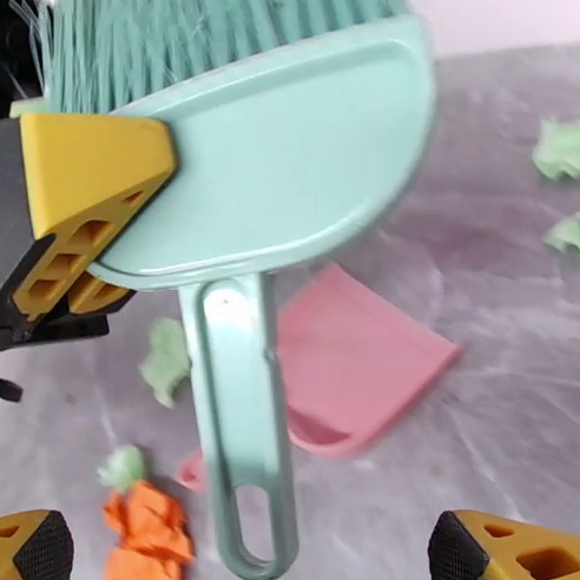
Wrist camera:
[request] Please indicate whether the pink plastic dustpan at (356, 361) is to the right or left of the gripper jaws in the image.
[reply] Right.
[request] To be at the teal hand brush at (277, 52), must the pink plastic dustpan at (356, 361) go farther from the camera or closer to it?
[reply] Closer.
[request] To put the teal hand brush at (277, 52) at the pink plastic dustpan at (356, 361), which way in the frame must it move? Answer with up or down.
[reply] Down.
